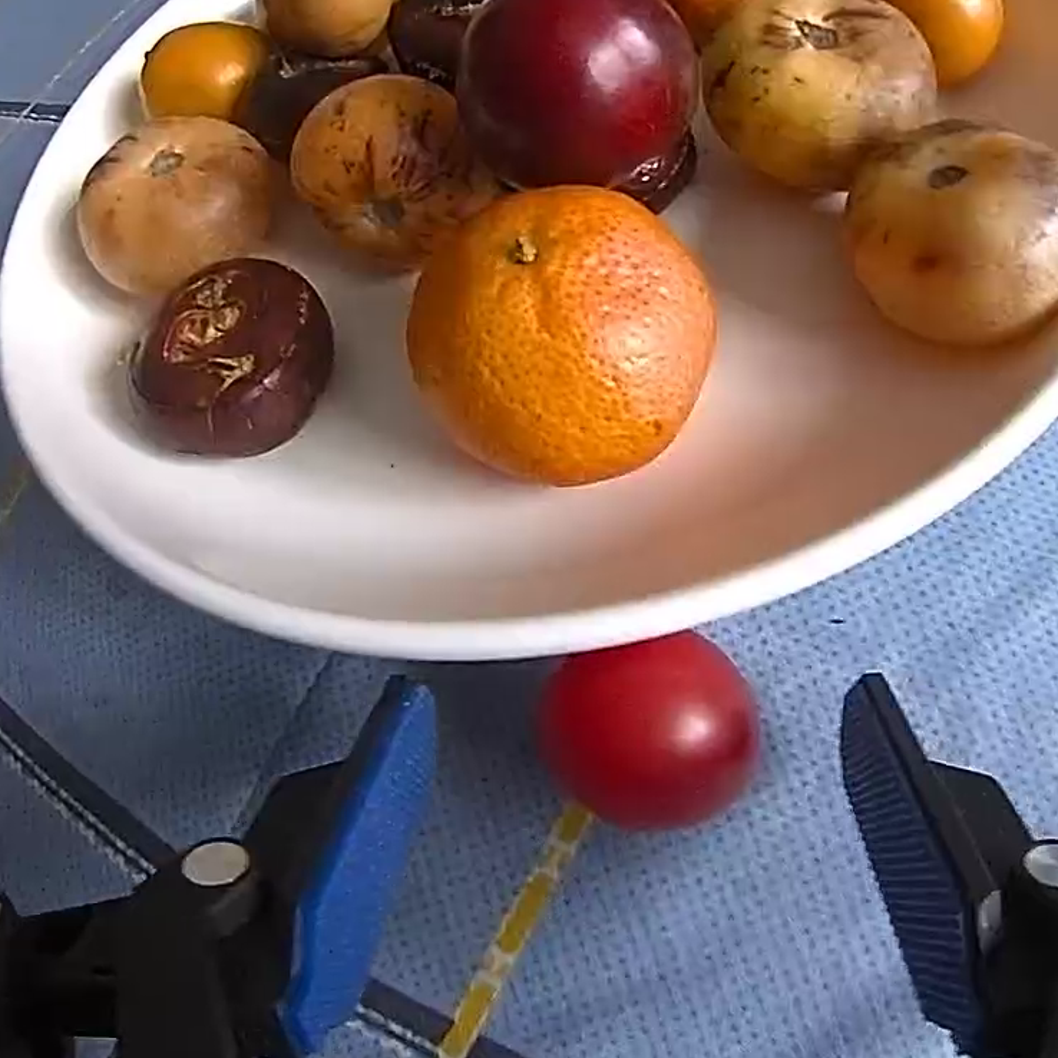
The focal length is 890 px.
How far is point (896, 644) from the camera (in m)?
0.137
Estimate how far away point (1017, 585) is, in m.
0.139
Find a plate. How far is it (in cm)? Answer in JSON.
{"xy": [832, 433], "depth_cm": 13.9}
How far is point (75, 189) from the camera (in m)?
0.179
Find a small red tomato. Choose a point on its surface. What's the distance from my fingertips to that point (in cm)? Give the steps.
Where the fingertips would meet: at (650, 713), depth ≈ 12.9 cm
Small red tomato: at (648, 731), depth ≈ 11.0 cm
Ahead = object depth − fingertip depth = 11.0 − 12.9 = -1.9 cm
Right of the fingertips ≈ 0.0 cm
Down from the fingertips ≈ -0.3 cm
Distance = √(ahead² + right² + down²) = √((-1.9)² + 0.0² + (-0.3)²) = 1.9 cm
